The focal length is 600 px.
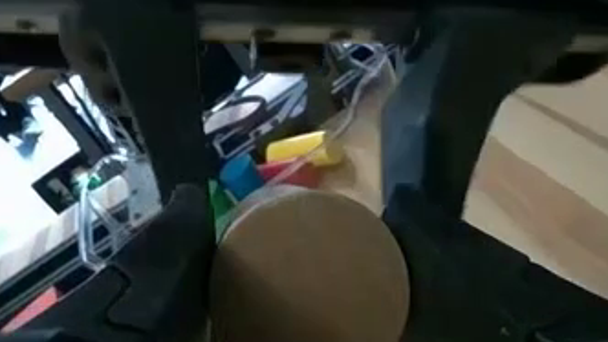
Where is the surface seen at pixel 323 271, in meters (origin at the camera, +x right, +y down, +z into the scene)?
(0.003, 0.015, 0.090)

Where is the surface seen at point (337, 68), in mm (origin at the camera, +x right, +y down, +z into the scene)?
(32, -102, 590)

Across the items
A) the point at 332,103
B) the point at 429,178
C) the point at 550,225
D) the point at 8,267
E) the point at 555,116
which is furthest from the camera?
the point at 8,267

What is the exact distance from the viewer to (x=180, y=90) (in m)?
0.13

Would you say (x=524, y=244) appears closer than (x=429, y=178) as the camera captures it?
No

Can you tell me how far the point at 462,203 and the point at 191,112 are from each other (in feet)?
0.21

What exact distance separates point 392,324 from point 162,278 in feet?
0.12

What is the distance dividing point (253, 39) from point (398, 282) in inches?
3.53

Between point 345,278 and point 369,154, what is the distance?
1.397 ft

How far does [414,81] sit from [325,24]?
28 millimetres

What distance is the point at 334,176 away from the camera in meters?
0.52

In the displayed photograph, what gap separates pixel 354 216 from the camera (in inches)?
3.62

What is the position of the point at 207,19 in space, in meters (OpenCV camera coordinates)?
(-0.024, -0.038, 0.146)

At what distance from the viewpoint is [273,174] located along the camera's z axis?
1.700 ft

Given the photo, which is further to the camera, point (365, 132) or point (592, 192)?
point (365, 132)

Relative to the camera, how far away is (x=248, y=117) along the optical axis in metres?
0.59

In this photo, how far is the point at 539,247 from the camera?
14.27 inches

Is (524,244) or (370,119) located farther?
(370,119)

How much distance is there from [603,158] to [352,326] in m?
0.35

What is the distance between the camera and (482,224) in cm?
39.6

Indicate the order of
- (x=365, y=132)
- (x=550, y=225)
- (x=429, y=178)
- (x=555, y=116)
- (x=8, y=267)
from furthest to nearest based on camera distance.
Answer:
(x=8, y=267), (x=365, y=132), (x=555, y=116), (x=550, y=225), (x=429, y=178)

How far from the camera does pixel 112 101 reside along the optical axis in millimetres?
154

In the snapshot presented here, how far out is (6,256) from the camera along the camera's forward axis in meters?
0.74
